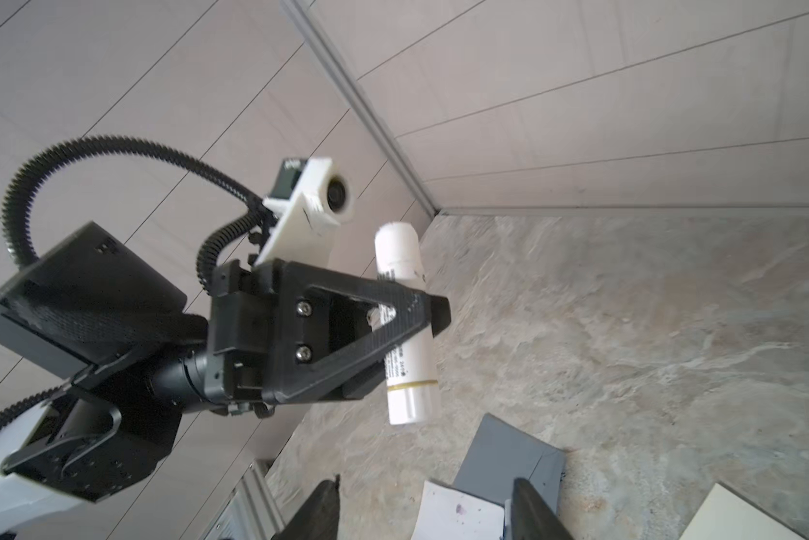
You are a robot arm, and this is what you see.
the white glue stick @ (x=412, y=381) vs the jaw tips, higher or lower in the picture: higher
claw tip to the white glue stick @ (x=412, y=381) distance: 5.5 centimeters
